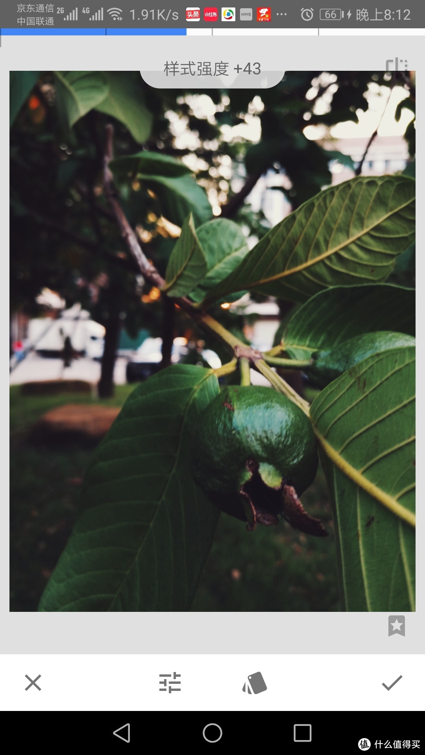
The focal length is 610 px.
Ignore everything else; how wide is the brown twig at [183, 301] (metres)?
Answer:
0.005 m.
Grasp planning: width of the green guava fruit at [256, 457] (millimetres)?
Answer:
45 mm.
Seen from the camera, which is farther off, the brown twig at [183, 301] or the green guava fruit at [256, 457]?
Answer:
The brown twig.
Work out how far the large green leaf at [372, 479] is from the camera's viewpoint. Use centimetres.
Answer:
21.9 cm.
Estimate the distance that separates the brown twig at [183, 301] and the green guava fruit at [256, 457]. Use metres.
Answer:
0.127 m.
